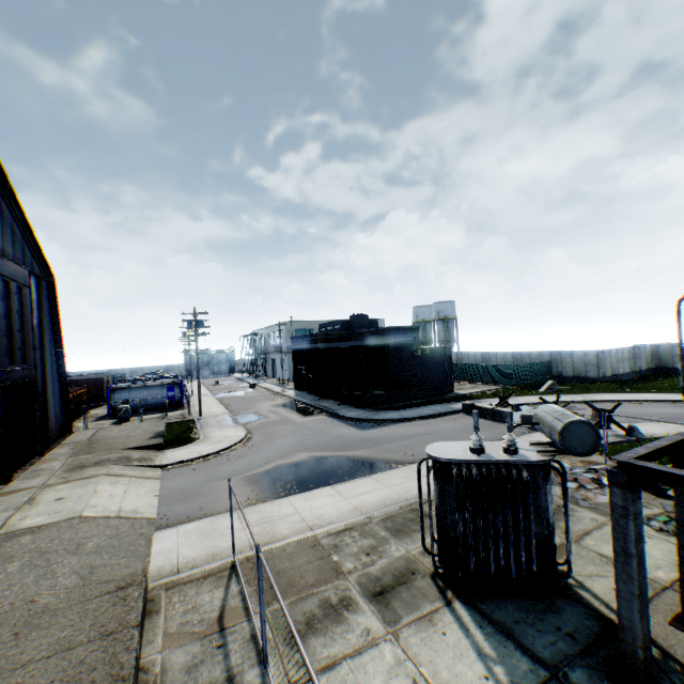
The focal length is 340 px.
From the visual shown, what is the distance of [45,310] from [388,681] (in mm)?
26486

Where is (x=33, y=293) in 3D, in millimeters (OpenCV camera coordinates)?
(-18031, -2844, 20000)

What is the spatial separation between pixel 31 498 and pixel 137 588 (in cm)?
932

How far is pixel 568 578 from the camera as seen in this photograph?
796 centimetres

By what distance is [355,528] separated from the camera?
10688 millimetres

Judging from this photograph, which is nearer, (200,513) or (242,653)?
(242,653)

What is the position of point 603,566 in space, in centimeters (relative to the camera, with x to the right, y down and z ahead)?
(632, 544, 827)

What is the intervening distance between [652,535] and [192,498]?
50.7 ft

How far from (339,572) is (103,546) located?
7064 millimetres

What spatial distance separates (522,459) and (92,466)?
19130mm

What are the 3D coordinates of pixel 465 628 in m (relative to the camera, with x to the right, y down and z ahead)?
(2.44, 5.68, 6.77)

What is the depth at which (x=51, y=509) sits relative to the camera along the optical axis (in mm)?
12289

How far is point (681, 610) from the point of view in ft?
21.4

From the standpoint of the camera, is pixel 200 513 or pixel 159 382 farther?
pixel 159 382

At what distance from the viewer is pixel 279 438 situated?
22.5 m

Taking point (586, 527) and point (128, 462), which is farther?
point (128, 462)

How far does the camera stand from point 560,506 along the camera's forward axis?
11.3 m

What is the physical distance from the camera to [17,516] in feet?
38.9

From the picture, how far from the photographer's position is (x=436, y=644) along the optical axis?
254 inches

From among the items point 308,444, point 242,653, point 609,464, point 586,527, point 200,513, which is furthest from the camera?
point 308,444

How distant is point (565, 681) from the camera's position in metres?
5.64

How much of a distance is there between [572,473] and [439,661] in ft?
35.0

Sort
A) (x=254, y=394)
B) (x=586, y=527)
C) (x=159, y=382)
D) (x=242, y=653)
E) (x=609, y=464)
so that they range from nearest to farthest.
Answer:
(x=242, y=653) < (x=586, y=527) < (x=609, y=464) < (x=159, y=382) < (x=254, y=394)
